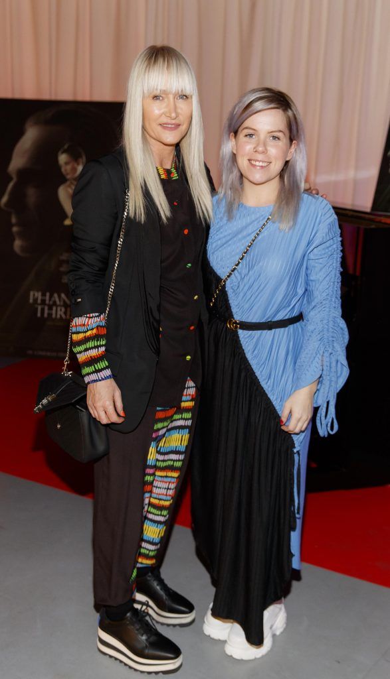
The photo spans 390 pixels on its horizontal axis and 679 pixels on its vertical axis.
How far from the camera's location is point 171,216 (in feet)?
7.23

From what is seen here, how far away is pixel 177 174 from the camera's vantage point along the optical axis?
7.50 ft

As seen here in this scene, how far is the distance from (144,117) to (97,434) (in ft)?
2.86

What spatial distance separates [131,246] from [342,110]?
299 centimetres

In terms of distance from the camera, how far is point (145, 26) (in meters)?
5.32

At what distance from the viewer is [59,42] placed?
222 inches

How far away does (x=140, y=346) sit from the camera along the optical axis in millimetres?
2188

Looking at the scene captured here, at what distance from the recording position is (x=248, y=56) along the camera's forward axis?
5031 millimetres

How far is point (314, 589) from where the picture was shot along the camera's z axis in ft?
9.34

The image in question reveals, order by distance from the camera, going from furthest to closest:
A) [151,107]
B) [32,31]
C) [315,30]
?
[32,31] > [315,30] > [151,107]

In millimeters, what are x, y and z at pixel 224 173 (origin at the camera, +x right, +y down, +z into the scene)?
(85, -485, 2336)

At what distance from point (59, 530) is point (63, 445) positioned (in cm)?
104

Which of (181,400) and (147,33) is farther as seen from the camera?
(147,33)

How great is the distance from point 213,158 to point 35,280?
4.61 ft

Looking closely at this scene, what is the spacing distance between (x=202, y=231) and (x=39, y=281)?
308 cm

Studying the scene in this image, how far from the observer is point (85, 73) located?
5.65 metres

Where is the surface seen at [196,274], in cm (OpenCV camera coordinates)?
(1, -19, 230)

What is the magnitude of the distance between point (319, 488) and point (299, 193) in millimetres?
1822

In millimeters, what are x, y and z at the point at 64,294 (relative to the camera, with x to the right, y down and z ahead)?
(-844, -293, 5172)

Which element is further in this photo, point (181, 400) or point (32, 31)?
point (32, 31)

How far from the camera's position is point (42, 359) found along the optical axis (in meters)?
5.38

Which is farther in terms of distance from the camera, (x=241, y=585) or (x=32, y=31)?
(x=32, y=31)

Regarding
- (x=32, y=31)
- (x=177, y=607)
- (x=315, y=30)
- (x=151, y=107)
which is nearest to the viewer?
(x=151, y=107)
